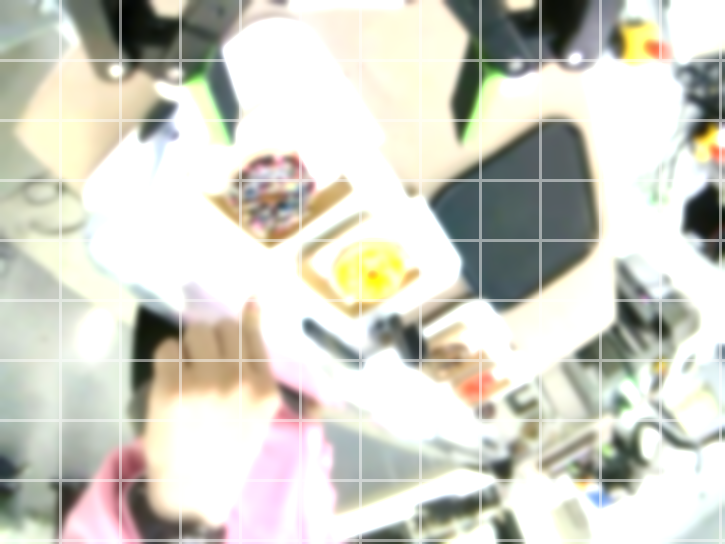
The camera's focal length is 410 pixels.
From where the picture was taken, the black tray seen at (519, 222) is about 60.8 centimetres away.
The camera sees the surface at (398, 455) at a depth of 309.7 centimetres.
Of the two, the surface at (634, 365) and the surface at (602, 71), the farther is the surface at (634, 365).
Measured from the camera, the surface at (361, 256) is 52.6 centimetres away.
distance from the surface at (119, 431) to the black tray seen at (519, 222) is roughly 273.1 centimetres
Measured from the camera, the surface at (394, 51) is 38.7 centimetres away.
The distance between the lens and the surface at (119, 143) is 36.8 centimetres.
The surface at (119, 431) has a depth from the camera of 222.0 centimetres.
